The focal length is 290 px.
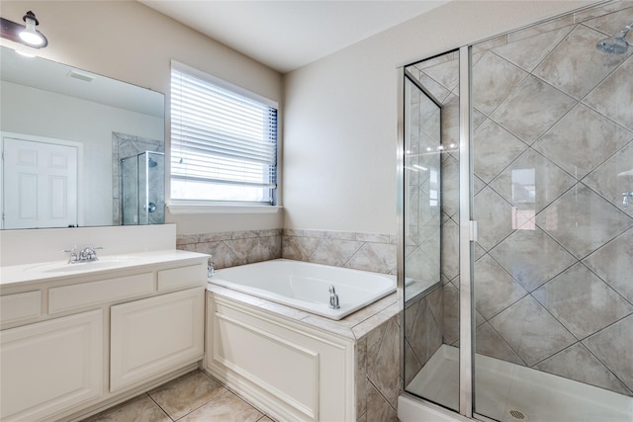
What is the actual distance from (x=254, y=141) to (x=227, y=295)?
1.74 m

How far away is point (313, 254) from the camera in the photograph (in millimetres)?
2945

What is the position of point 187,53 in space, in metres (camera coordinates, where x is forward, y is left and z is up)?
(2.44, 1.10, 1.34)

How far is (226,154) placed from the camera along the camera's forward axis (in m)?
2.79

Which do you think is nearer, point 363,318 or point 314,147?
point 363,318

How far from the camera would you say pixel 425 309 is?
1.89 meters

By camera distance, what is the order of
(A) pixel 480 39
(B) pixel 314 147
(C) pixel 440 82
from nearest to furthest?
(A) pixel 480 39 < (C) pixel 440 82 < (B) pixel 314 147

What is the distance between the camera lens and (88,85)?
6.30 ft

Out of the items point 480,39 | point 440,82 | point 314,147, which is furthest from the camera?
point 314,147

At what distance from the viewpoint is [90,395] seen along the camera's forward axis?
152 centimetres

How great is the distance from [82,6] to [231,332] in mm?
2353

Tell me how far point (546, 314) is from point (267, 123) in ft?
9.65

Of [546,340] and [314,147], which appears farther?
[314,147]

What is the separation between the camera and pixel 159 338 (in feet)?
5.90

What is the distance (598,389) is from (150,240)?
307cm

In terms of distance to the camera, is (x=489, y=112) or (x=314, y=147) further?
(x=314, y=147)

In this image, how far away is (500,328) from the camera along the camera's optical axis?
197 cm

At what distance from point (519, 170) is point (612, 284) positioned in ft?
2.74

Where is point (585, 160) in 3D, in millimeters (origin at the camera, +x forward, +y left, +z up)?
(1727, -1617, 304)

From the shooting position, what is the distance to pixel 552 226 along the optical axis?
5.98 feet

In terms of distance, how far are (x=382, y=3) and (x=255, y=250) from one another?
7.88ft

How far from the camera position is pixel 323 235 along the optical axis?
113 inches

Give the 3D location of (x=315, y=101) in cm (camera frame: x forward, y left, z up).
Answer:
(294, 2, 113)
